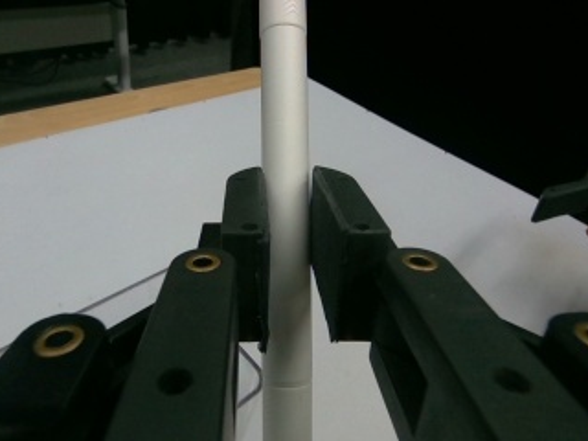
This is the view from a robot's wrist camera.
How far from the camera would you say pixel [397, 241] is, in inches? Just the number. 14.9
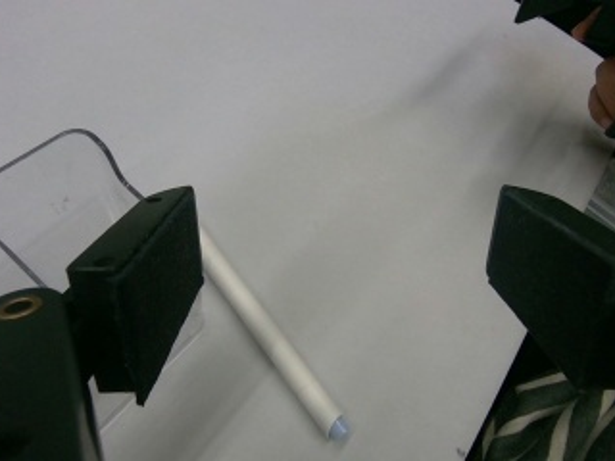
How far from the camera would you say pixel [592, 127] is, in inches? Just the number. 13.9
